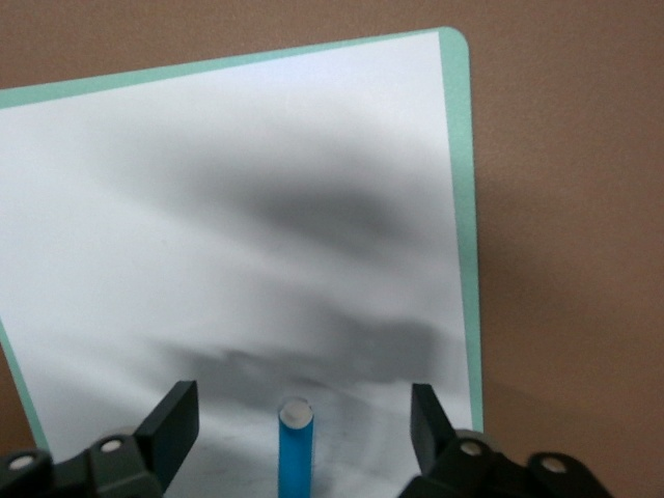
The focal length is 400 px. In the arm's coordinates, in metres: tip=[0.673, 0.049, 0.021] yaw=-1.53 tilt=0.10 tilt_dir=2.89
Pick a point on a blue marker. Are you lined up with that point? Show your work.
Blue marker: at (296, 414)
Going straight down, the gripper lands at: (312, 369)
Error right in the picture ≈ -0.008 m
Error up in the picture ≈ -0.021 m
Picture right, in the arm's axes = (cos(yaw), sin(yaw)) = (cos(-1.53), sin(-1.53)) = (0.041, -0.999)
Picture up, in the arm's axes = (-sin(yaw), cos(yaw)) = (0.999, 0.041)
Move = error right × picture right + error up × picture up = -0.008 × (0.041, -0.999) + (-0.021) × (0.999, 0.041) = (-0.021, 0.007) m
New position = tip + move = (0.673, 0.049) + (-0.021, 0.007) = (0.652, 0.056) m
Length of the move = √((-0.021)² + 0.007²) = 0.022 m
Lined up (within 0.02 m)? 0.022 ≥ 0.02, so no
